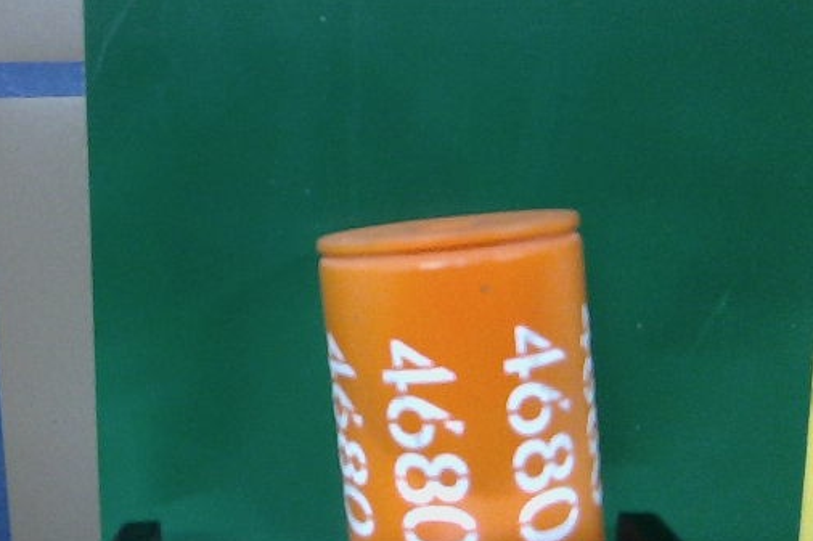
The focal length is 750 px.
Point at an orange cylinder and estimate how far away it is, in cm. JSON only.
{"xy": [460, 329], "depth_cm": 12.0}
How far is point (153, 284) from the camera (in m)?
0.150
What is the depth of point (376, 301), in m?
0.123
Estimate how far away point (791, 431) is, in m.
0.156
